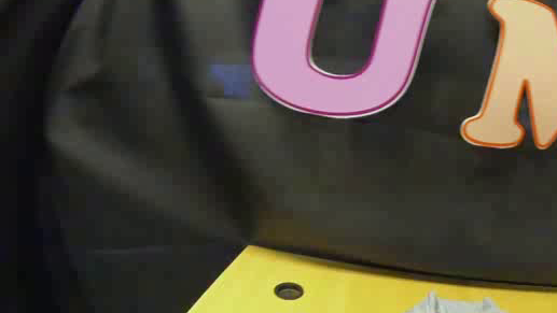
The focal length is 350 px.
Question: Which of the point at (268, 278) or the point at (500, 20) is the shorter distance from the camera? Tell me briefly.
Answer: Closer: the point at (500, 20)

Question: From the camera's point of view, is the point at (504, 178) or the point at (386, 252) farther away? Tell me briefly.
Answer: That's the point at (386, 252).

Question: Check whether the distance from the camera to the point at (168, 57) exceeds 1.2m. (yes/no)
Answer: no

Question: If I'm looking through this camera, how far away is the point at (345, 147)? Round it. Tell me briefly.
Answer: About 0.56m.

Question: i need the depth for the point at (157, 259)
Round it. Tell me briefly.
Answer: Depth: 0.67m.

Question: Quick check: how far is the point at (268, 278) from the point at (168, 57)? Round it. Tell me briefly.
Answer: About 0.49m apart.

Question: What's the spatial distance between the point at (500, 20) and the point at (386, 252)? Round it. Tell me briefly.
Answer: It comes to 0.50m.

